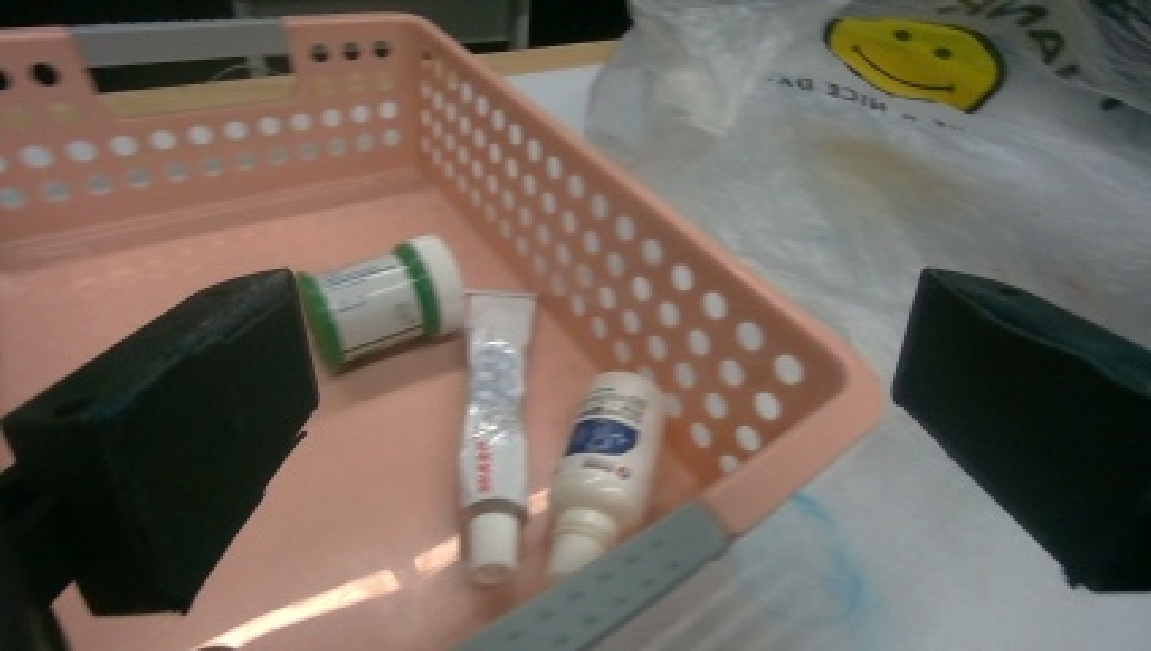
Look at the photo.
**Question:** To line the small white squeeze bottle @ <606, 462> up horizontally with the green-capped white jar in the image, which way should it not slide, left or right?
**Answer:** right

**Question:** Is the green-capped white jar closer to the image's left edge than to its right edge?
**Answer:** yes

**Question:** If a printer prints this photo starting from its top edge, which of the white tube or the green-capped white jar gets printed first?
**Answer:** the green-capped white jar

